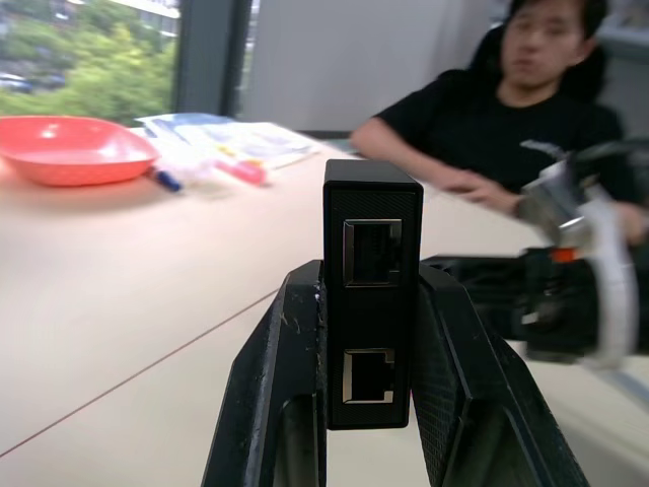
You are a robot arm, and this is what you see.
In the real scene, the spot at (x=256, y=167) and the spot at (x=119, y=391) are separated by 39.0 centimeters, point to point.
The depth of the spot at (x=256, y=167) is 56.1 centimeters.
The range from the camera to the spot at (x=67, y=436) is 19.4 centimeters.
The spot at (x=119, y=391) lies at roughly 22.2 centimeters from the camera.
